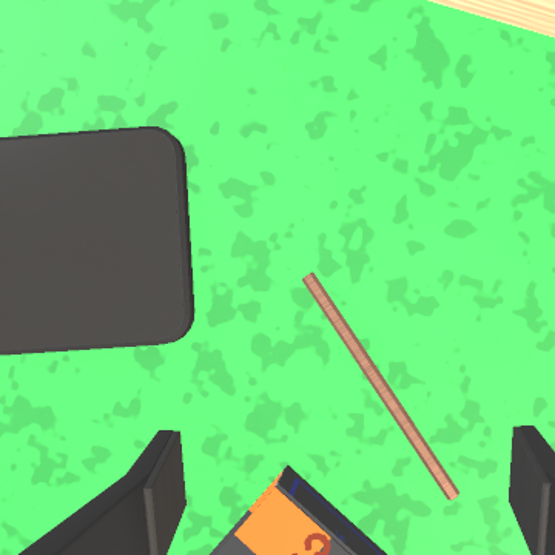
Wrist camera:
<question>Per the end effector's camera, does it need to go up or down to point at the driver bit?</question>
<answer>up</answer>
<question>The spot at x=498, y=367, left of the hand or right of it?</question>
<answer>right</answer>
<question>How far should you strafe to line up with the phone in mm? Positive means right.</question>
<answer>-101</answer>
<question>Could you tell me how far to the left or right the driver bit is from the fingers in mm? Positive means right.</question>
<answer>11</answer>
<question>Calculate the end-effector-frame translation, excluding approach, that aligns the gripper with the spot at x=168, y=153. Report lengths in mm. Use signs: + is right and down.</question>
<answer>-56, -81</answer>
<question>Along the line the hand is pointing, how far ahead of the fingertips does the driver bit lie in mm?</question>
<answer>27</answer>
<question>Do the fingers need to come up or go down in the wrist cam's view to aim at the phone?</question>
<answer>up</answer>
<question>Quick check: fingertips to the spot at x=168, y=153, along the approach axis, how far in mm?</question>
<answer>48</answer>
